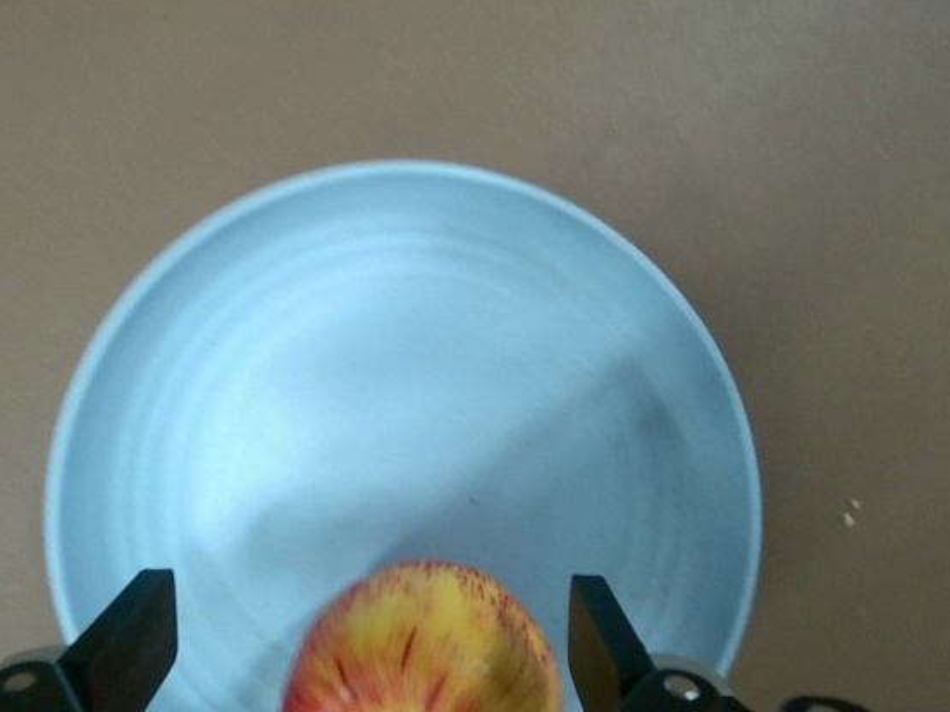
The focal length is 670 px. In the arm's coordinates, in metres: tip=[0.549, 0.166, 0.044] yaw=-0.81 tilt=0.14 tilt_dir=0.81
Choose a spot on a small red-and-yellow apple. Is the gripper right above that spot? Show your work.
Small red-and-yellow apple: pixel (424, 668)
Going straight down, the gripper lands at: (374, 613)
Gap right in the image ~ 0.012 m
Gap up in the image ~ -0.008 m
Image right, in the arm's axes = (cos(yaw), sin(yaw)) = (cos(-0.81), sin(-0.81)) = (0.689, -0.724)
Image up, in the arm's axes = (-sin(yaw), cos(yaw)) = (0.724, 0.689)
Move = gap right * image right + gap up * image up = 0.012 * (0.689, -0.724) + (-0.008) * (0.724, 0.689) = (0.002, -0.014) m
Goal = tip + move = (0.549, 0.166) + (0.002, -0.014) = (0.551, 0.152) m
Distance to move = sqrt(0.002**2 + (-0.014)**2) = 0.014 m
Lined up (within 0.02 m)? 0.014 < 0.02, so yes
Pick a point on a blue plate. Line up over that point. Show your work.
Blue plate: pixel (389, 362)
Going straight down, the gripper lands at: (374, 613)
Gap right in the image ~ 0.002 m
Gap up in the image ~ 0.064 m
Image right, in the arm's axes = (cos(yaw), sin(yaw)) = (cos(-0.81), sin(-0.81)) = (0.689, -0.724)
Image up, in the arm's axes = (-sin(yaw), cos(yaw)) = (0.724, 0.689)
Move = gap right * image right + gap up * image up = 0.002 * (0.689, -0.724) + 0.064 * (0.724, 0.689) = (0.048, 0.043) m
Goal = tip + move = (0.549, 0.166) + (0.048, 0.043) = (0.597, 0.209) m
Distance to move = sqrt(0.048**2 + 0.043**2) = 0.064 m
Lined up before moving (within 0.02 m)? 0.064 >= 0.02, so no
